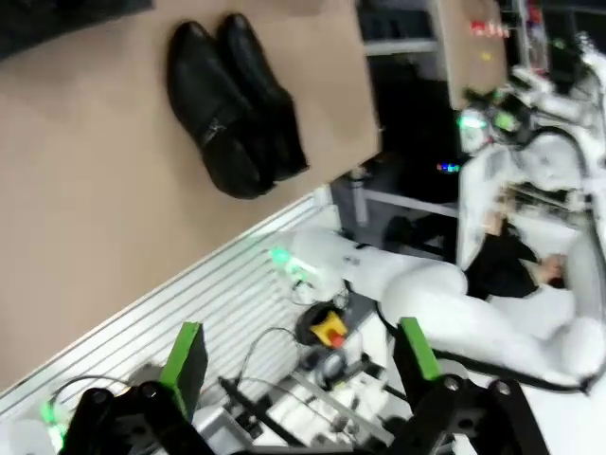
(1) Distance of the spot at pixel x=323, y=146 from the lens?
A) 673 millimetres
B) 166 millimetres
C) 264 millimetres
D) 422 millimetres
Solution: A) 673 millimetres
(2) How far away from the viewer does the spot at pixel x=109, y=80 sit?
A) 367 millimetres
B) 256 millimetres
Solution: A) 367 millimetres
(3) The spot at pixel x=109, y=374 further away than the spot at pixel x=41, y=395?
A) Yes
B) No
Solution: A) Yes
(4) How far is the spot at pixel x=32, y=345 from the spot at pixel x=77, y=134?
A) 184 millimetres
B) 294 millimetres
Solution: B) 294 millimetres
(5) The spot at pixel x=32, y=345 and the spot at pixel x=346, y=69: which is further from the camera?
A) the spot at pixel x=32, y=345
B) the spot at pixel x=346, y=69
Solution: B) the spot at pixel x=346, y=69
